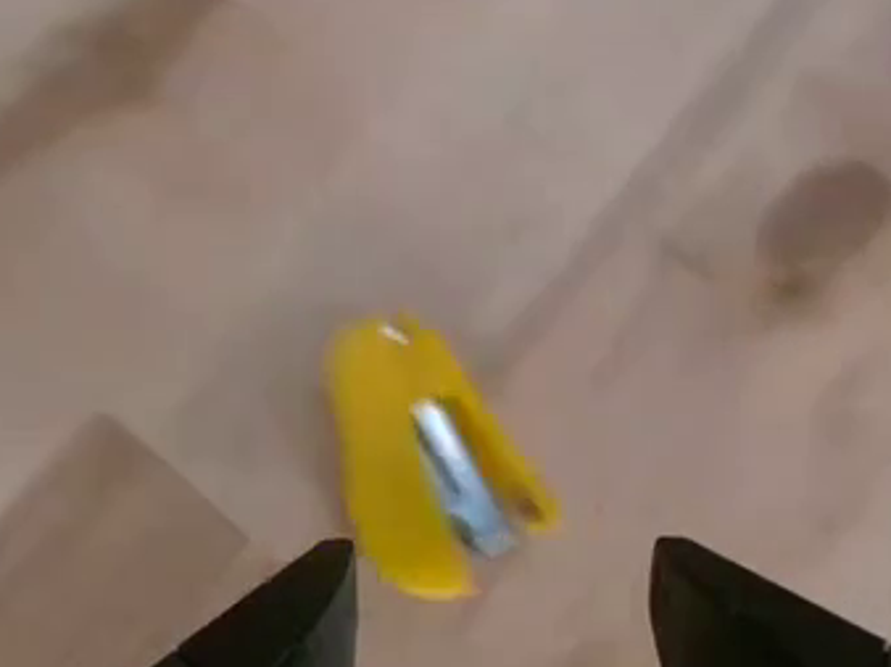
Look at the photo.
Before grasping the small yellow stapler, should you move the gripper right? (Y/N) N
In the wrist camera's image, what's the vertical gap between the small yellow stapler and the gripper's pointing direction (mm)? 3 up
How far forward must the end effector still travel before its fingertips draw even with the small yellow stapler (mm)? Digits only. 15
